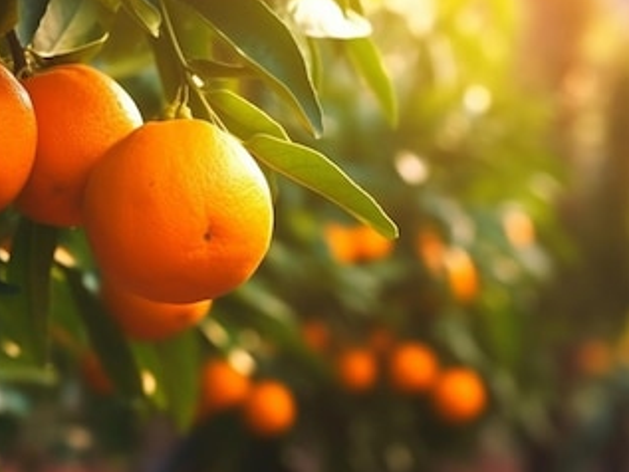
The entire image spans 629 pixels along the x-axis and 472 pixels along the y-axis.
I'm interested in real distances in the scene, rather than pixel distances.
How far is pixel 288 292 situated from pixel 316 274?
9.8 inches

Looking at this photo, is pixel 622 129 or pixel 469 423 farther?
pixel 622 129

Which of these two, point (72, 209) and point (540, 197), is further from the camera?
point (540, 197)

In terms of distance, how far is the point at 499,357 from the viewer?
220 cm

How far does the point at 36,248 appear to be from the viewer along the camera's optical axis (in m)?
0.70

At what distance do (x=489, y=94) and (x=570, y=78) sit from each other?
2.68m

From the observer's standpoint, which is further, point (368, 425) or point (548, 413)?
point (548, 413)

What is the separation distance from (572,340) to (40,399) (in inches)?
125

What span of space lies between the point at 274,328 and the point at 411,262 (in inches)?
29.7

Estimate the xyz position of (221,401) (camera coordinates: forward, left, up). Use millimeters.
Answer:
(1772, 126, -225)

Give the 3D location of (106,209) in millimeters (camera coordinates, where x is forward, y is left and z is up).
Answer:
(550, 88, 11)

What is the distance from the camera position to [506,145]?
6.98 feet

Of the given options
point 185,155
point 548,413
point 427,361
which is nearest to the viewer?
point 185,155

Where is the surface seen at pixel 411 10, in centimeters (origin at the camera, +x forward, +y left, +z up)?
(208, -15, 36)

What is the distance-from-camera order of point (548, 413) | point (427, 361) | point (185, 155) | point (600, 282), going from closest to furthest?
1. point (185, 155)
2. point (427, 361)
3. point (548, 413)
4. point (600, 282)

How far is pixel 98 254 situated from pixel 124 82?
662mm

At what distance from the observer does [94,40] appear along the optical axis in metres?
0.67

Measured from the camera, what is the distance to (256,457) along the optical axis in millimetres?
2465

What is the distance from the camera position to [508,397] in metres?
2.33

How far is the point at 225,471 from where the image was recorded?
239 centimetres

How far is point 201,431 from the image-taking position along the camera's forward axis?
221cm

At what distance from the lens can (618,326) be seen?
582 cm

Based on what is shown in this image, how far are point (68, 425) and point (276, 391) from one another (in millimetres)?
738
